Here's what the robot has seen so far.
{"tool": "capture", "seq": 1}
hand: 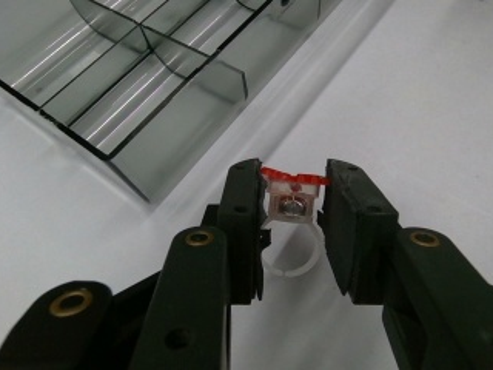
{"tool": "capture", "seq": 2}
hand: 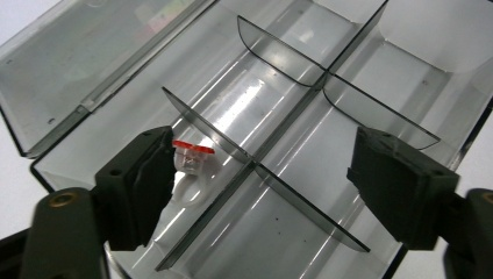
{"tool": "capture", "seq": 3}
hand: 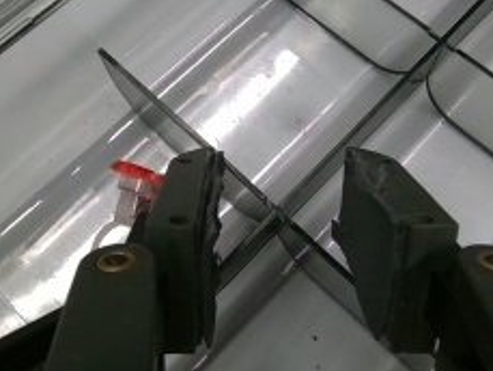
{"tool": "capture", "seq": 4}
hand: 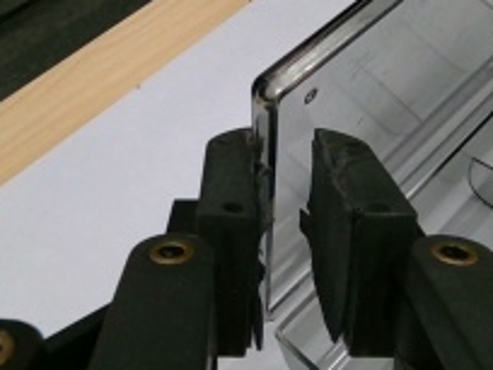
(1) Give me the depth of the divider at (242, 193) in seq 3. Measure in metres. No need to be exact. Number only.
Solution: 0.11
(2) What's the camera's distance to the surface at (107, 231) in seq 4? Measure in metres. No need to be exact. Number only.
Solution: 0.28
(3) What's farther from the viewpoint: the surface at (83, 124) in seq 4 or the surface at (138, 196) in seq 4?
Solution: surface at (83, 124) in seq 4
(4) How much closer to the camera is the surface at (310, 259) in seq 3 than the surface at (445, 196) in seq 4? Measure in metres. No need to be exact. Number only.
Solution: 0.13
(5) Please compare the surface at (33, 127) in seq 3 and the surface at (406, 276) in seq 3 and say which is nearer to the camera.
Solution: surface at (406, 276) in seq 3
